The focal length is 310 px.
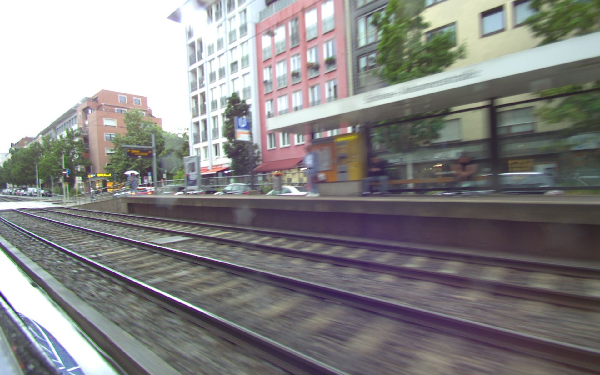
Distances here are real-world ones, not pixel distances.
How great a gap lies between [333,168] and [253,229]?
3461 mm

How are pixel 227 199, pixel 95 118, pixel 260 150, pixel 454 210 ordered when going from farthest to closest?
pixel 95 118 > pixel 260 150 > pixel 227 199 > pixel 454 210

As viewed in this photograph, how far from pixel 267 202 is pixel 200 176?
8233 mm

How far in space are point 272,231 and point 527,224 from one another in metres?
6.17

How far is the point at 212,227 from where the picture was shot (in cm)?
1136

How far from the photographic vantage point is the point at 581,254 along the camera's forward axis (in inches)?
226

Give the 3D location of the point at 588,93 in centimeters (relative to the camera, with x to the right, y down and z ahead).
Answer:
(1002, -309, 1065)

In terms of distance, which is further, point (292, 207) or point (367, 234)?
point (292, 207)

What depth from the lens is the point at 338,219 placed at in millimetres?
9362

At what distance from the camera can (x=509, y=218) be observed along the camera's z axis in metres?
6.53

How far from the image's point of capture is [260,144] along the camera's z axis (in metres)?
29.0

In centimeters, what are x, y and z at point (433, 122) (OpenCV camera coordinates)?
(670, -300, 1514)

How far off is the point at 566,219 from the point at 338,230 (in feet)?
17.1

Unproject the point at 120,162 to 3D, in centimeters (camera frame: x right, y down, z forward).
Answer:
(-2806, -374, 4991)

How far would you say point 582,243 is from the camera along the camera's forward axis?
578cm

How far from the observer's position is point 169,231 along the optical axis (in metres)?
10.5

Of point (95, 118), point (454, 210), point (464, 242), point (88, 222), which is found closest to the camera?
point (454, 210)

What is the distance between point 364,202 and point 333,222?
178 centimetres

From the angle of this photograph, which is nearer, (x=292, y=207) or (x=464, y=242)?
(x=464, y=242)

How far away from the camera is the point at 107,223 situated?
14.2 metres

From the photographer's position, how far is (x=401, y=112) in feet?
32.2

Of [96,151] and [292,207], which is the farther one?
[96,151]

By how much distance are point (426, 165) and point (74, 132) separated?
63.7 m
